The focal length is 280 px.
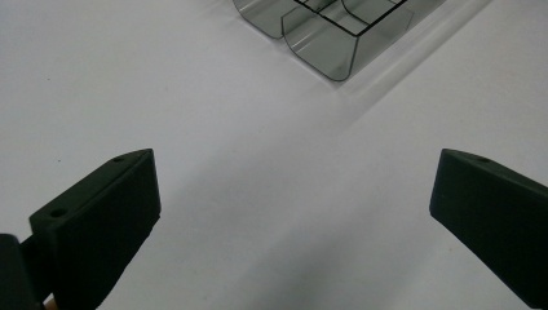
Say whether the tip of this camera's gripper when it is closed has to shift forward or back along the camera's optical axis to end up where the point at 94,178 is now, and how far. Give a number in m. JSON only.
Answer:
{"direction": "back", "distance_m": 0.041}

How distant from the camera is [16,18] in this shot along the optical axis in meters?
0.253

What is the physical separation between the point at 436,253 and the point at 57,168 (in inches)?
8.90

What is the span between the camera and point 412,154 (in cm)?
16.4

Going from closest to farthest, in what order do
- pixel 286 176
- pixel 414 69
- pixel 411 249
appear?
1. pixel 411 249
2. pixel 286 176
3. pixel 414 69

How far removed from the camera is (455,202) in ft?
0.277

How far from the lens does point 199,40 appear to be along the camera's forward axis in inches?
8.75

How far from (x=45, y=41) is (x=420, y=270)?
321 mm

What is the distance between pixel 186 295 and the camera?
13.8 centimetres

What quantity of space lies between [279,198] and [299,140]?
1.54 inches

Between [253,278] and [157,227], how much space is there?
2.40 inches

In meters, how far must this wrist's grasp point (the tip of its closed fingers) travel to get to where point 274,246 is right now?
0.058

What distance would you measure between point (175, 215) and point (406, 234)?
125 mm

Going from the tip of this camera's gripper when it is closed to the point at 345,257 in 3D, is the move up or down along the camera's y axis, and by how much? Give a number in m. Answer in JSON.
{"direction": "down", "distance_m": 0.050}

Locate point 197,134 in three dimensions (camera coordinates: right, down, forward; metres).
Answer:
(-0.050, -0.013, 0.181)

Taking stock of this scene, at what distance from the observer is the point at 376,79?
0.191 metres

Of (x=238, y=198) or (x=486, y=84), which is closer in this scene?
(x=238, y=198)

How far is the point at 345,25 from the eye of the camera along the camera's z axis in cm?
21.6

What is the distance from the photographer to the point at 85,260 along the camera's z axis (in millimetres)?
60

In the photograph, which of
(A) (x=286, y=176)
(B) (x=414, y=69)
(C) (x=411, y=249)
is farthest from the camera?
(B) (x=414, y=69)

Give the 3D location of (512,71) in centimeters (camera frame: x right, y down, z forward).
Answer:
(15.8, -5.6, 18.5)

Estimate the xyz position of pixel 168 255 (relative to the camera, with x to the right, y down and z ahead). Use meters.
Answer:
(-0.056, 0.053, 0.148)

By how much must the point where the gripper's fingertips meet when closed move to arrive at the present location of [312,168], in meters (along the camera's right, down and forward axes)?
(0.012, 0.006, 0.053)

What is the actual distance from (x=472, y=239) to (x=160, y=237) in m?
0.141

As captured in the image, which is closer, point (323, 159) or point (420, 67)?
point (323, 159)

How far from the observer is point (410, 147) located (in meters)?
0.166

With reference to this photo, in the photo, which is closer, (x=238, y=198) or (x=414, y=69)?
(x=238, y=198)
